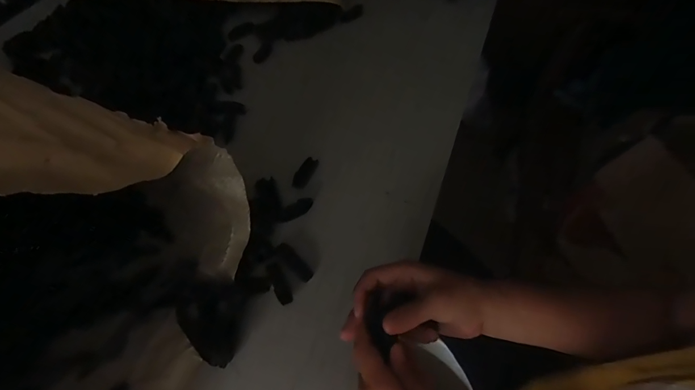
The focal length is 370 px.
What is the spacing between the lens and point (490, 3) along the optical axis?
2.563ft

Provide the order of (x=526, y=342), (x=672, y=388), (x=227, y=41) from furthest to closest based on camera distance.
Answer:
(x=227, y=41)
(x=526, y=342)
(x=672, y=388)

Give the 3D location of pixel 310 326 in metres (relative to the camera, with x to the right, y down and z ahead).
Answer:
(-0.039, 0.138, 0.387)

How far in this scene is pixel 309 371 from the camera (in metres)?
0.369

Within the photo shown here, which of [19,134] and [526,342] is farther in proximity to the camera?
[526,342]

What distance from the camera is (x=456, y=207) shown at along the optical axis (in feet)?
3.634

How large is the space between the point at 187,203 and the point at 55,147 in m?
0.176

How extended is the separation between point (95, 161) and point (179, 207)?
17.6 cm

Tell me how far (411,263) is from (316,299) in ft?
0.389

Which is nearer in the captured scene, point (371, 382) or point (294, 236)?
point (371, 382)

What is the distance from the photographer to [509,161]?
1.074 metres

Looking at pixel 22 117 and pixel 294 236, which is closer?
pixel 22 117

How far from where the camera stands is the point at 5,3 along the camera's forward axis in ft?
4.693

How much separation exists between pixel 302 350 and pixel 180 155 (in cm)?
23.2

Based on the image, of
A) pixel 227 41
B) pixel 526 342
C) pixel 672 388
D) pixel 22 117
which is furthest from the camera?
pixel 227 41

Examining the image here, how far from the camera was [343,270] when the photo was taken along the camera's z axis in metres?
0.432

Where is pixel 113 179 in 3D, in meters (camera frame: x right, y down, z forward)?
(-0.151, -0.010, 0.237)

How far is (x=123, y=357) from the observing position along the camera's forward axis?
0.368 metres

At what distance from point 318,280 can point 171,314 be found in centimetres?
15.9

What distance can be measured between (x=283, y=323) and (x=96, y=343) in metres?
0.185

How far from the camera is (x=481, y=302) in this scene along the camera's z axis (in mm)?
325

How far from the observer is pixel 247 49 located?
0.622 meters

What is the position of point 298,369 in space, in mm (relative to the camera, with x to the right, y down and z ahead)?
(-49, 175, 370)
